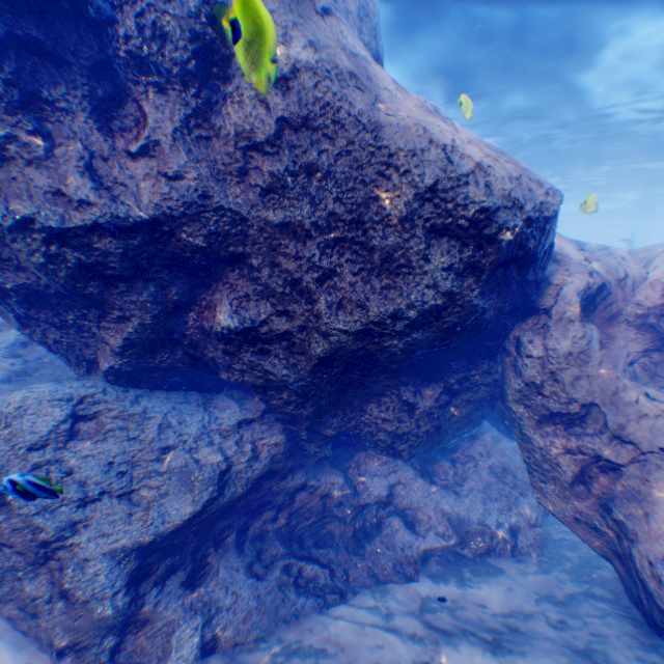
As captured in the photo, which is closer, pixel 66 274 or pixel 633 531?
pixel 66 274

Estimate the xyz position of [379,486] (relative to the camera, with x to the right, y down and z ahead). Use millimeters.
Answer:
(984, 3212, 6922)

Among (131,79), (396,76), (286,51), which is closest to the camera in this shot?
(286,51)

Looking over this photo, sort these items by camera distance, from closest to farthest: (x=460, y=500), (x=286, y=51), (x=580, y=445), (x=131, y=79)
(x=286, y=51), (x=131, y=79), (x=580, y=445), (x=460, y=500)

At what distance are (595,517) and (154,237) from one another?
281 inches

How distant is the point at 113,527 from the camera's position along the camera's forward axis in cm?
445

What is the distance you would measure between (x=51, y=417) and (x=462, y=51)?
15027 millimetres

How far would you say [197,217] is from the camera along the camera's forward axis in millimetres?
4016

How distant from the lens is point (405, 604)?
513cm

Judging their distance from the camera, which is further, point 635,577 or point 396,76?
point 396,76

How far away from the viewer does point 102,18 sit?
3.70 metres

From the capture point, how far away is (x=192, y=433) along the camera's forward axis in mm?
5277

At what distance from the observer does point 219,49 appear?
12.5 feet

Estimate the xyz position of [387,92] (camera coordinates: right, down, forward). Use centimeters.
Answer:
(70, -303, 421)

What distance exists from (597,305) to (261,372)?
5846 mm

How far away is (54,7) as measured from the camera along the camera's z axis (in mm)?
3438

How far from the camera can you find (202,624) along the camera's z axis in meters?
4.62

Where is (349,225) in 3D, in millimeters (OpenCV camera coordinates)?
(207, -1285, 4012)

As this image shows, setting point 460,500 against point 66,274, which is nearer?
point 66,274

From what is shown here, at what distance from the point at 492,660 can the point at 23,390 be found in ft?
22.6

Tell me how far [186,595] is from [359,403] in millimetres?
3753

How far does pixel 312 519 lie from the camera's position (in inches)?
260

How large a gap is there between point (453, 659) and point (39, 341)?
702 centimetres
